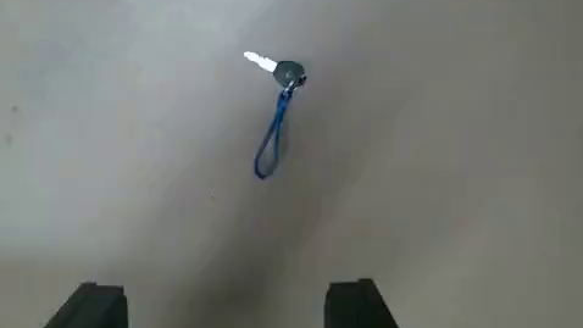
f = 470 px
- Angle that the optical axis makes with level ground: 73 deg
